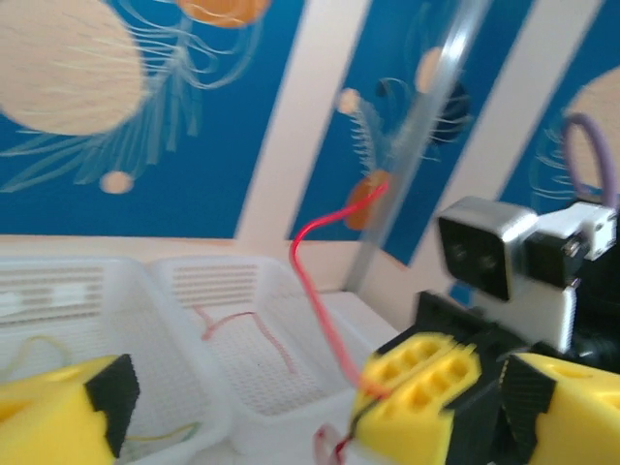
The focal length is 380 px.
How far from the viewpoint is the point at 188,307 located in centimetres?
66.1

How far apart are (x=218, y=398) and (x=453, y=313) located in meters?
0.289

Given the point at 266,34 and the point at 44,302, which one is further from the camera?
the point at 266,34

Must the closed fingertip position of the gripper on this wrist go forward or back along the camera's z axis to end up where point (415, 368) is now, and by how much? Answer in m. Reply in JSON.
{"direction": "forward", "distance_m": 0.087}

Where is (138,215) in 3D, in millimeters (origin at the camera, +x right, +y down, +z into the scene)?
(-268, -26, 590)

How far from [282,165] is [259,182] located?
56 millimetres

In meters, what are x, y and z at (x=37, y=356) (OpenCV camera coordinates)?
(-0.348, 0.159, 0.480)

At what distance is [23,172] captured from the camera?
0.473 m

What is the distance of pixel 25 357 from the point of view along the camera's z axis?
1.552 feet

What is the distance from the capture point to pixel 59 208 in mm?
516

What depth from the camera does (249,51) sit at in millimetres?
580

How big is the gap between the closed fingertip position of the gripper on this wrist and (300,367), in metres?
0.576

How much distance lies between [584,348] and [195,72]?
54.8cm

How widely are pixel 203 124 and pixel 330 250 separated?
455 millimetres

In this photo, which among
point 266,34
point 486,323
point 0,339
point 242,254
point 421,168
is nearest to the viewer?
point 486,323

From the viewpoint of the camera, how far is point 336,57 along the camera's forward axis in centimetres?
68.2

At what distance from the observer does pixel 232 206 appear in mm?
691

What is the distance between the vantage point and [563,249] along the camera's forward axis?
0.155 m

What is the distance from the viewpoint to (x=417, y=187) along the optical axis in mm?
915

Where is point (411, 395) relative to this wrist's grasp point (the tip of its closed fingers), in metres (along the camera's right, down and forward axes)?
(0.043, 0.037, 0.073)

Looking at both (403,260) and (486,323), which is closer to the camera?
(486,323)

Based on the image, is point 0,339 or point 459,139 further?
point 459,139

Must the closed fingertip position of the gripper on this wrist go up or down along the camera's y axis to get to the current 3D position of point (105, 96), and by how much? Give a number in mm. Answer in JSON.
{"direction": "up", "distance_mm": 210}

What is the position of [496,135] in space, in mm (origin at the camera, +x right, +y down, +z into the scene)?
(385, -201, 784)

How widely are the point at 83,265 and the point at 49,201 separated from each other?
0.099 meters

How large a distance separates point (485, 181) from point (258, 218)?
48.0 cm

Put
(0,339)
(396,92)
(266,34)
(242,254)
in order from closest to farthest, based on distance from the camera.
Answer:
(0,339), (266,34), (242,254), (396,92)
